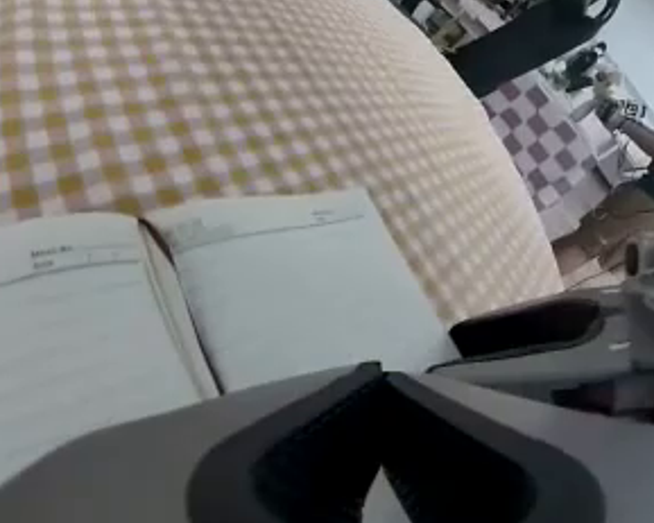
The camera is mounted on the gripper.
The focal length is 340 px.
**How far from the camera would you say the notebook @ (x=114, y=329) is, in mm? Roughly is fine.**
133mm

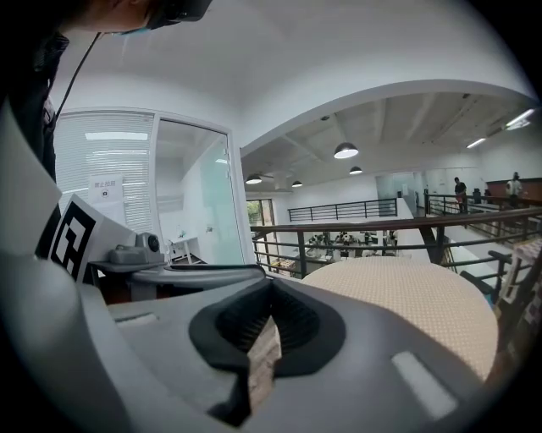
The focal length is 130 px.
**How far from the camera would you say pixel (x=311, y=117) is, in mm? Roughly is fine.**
1298mm

